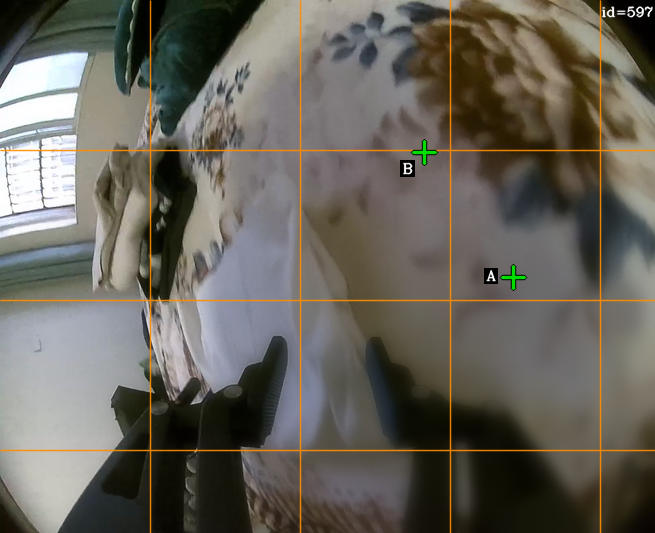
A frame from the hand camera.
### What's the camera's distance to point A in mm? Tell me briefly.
Looks like 101 mm.

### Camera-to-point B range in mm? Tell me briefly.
Looks like 128 mm.

